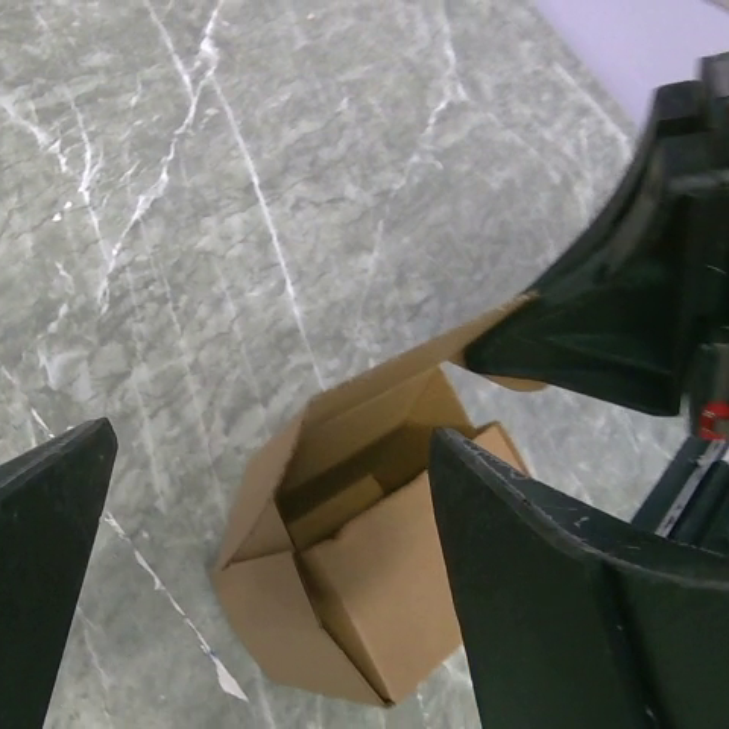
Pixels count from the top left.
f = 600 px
Q1. Before grasping the box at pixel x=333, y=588, should you move the gripper right?
A1. Yes

